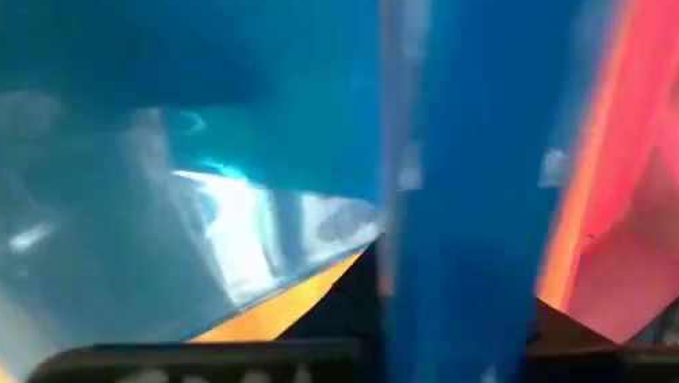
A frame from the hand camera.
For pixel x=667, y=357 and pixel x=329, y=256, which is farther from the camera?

pixel x=329, y=256

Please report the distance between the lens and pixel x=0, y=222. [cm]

12.4 cm

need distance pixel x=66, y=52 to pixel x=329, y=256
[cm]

11.7 cm

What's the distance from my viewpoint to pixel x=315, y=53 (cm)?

14.1 cm

